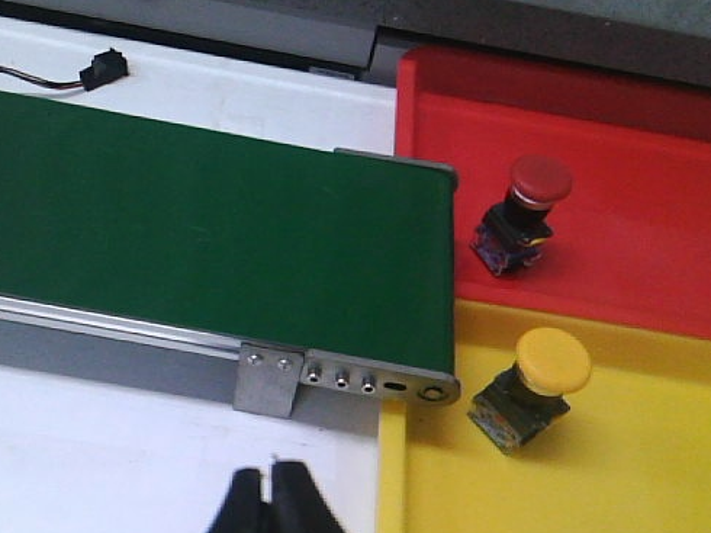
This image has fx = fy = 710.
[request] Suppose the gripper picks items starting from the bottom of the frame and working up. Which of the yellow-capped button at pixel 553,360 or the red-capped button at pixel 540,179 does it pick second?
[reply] the red-capped button
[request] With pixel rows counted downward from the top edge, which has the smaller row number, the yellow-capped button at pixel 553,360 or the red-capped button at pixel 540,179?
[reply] the red-capped button
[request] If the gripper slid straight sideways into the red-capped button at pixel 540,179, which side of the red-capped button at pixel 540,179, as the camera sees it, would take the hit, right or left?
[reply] left
